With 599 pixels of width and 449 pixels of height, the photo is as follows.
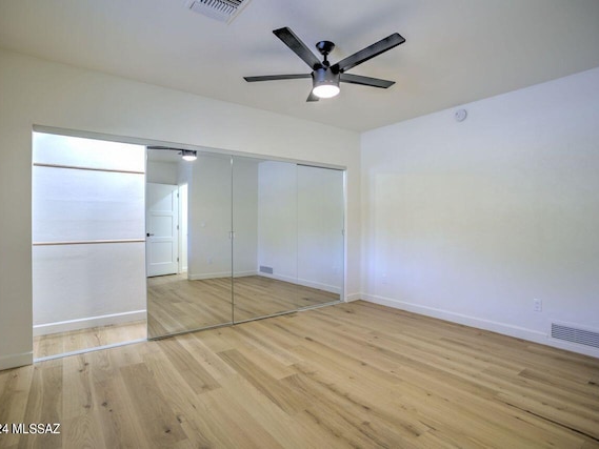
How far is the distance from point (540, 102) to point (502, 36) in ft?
4.22

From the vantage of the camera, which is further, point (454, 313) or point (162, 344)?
point (454, 313)

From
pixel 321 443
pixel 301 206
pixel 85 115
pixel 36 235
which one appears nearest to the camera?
pixel 321 443

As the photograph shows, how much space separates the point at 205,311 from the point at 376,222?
2.85m

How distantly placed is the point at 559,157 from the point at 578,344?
74.3 inches

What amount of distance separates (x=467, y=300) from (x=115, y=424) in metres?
3.81

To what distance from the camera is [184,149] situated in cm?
374

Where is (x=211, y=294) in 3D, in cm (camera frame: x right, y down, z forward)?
(-118, 94, 428)

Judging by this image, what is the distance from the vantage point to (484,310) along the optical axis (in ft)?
12.4

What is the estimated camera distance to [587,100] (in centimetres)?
303

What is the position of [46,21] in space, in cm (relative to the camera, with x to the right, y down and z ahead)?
(-186, -150, 239)

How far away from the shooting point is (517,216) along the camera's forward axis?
3511mm

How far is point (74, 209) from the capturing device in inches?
153

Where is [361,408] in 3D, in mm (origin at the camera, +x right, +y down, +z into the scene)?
(435, 1285, 2208)

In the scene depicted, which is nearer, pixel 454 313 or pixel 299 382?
pixel 299 382

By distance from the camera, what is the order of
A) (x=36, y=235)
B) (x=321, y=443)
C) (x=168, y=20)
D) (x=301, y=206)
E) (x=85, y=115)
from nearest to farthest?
(x=321, y=443), (x=168, y=20), (x=85, y=115), (x=36, y=235), (x=301, y=206)

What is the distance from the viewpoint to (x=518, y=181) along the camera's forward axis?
350 centimetres

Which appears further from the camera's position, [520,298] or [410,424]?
[520,298]

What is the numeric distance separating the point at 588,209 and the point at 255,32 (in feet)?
11.4

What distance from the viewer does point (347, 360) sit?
117 inches

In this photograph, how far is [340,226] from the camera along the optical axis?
516 centimetres

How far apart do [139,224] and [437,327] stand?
4035 millimetres

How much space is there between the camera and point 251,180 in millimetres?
4465
